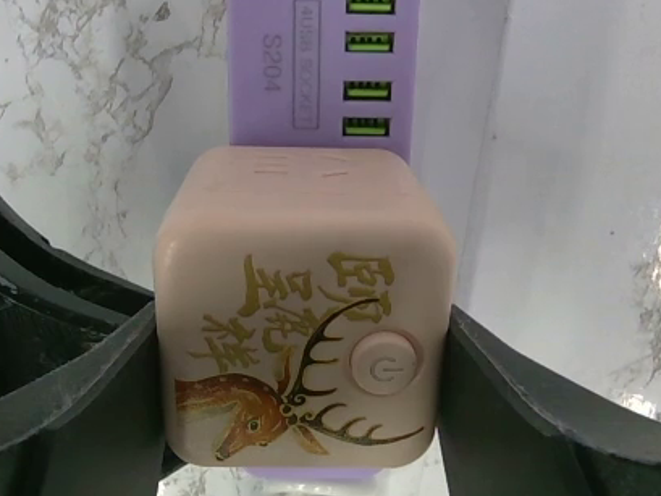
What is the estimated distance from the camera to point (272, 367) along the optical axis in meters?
0.12

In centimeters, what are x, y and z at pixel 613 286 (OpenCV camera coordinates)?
(9.0, 1.2, 20.5)

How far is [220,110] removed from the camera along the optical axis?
241 millimetres

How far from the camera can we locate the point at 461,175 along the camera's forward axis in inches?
8.44

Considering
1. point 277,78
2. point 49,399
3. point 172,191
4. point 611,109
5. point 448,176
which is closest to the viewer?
point 49,399

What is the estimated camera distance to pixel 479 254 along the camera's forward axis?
21.8 cm

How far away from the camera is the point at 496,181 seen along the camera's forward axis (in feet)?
0.69

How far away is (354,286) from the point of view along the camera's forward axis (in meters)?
0.12

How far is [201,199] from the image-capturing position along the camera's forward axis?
12.0cm

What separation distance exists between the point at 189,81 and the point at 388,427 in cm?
16.9

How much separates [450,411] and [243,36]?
0.11m

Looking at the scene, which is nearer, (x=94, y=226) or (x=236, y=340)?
(x=236, y=340)

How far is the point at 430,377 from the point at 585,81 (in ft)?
0.40

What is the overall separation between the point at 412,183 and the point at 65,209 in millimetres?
199

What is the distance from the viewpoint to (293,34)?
162 mm

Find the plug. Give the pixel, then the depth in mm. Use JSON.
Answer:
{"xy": [306, 307], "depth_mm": 116}

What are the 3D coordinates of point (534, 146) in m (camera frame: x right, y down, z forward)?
(0.065, -0.033, 0.204)

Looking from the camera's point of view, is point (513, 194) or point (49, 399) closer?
point (49, 399)
